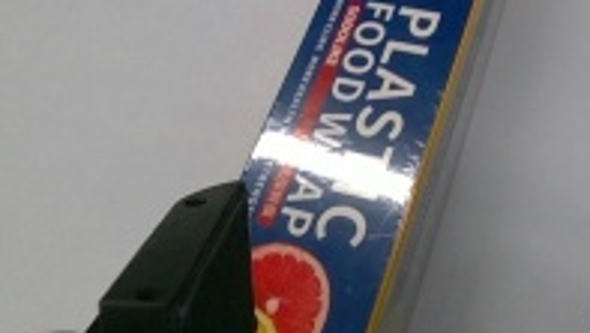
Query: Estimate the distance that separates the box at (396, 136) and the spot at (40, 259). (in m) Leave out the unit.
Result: 0.151
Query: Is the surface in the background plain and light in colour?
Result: Yes, the background surface is plain and light in colour.
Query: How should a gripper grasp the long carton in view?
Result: Across its narrow width, gently.
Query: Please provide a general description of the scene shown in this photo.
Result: A printed, predominantly blue carton labelled as plastic food wrap lies diagonally on a plain, pale surface. Its front carries large white lettering, red accents and a picture of a cut citrus fruit, with a bright glare across the middle. A dark gripper part extends into view from the lower left.
